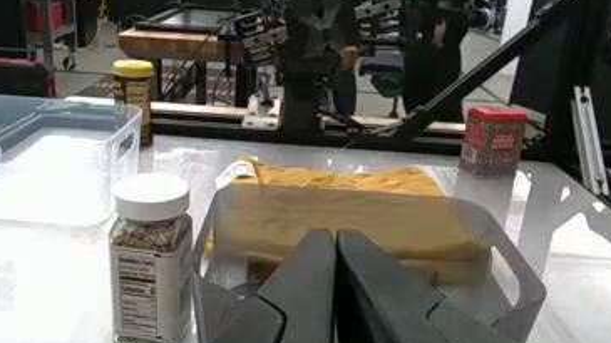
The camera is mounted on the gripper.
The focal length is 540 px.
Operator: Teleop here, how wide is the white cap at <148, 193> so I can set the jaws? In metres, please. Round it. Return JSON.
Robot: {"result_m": 0.04}
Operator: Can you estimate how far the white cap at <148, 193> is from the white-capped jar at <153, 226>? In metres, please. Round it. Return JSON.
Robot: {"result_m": 0.02}
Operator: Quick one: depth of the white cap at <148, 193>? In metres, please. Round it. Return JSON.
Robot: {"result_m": 0.32}
